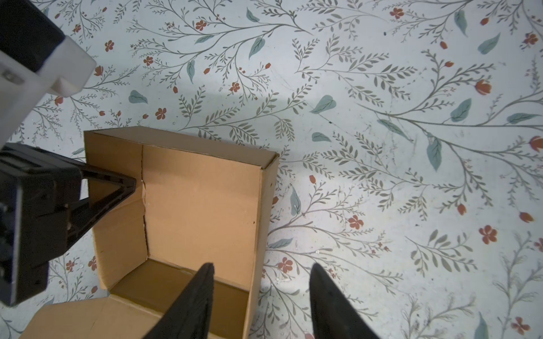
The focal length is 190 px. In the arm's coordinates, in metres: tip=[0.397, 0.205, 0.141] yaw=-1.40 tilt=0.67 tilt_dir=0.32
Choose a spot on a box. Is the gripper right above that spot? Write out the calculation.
Box: pixel (193, 218)
Spot straight below the gripper: (277, 237)
Offset right in the picture ≈ -0.094 m
Offset up in the picture ≈ 0.020 m
Picture right, in the arm's axes = (cos(yaw), sin(yaw)) = (cos(-1.40), sin(-1.40)) = (0.170, -0.985)
Picture up, in the arm's axes = (-sin(yaw), cos(yaw)) = (0.985, 0.170)
Move = offset right × picture right + offset up × picture up = -0.094 × (0.170, -0.985) + 0.020 × (0.985, 0.170) = (0.004, 0.096) m
Goal = tip + move = (0.397, 0.205) + (0.004, 0.096) = (0.401, 0.301) m
Distance to move = √(0.004² + 0.096²) = 0.096 m
Lined up (within 0.02 m)? 0.096 ≥ 0.02, so no
